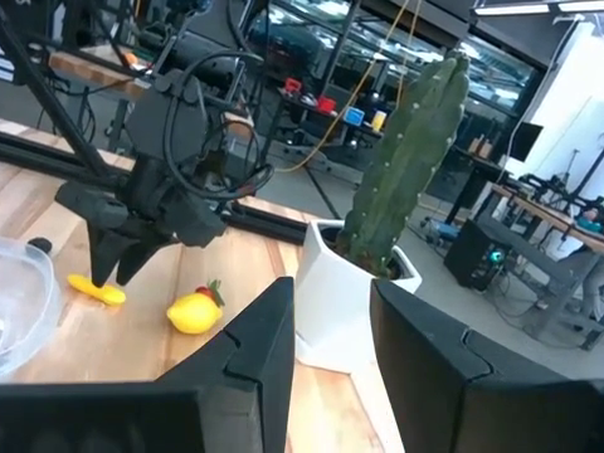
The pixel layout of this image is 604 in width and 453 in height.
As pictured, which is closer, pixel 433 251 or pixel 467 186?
pixel 433 251

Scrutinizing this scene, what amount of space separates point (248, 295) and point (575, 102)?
5.32 meters

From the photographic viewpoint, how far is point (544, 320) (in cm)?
313.7

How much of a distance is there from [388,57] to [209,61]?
15.229 feet

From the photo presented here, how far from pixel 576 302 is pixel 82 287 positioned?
396.8 cm

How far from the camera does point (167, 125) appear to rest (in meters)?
0.36

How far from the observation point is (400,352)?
8.6 cm

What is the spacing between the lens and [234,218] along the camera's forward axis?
2.403ft

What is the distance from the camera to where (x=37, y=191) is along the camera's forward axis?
58.3 cm

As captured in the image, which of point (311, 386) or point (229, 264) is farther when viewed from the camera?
point (229, 264)

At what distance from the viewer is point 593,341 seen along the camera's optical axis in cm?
323.4

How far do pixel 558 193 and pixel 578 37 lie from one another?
2.25 metres

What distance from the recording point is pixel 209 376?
58mm

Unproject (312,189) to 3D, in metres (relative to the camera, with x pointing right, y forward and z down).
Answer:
(0.110, 4.263, -0.385)

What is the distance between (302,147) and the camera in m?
4.65

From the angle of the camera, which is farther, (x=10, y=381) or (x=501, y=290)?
(x=501, y=290)

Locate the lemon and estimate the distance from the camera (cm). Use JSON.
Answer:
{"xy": [195, 312], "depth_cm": 43.0}

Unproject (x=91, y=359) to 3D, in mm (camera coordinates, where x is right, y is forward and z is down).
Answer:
(-189, 367, 119)
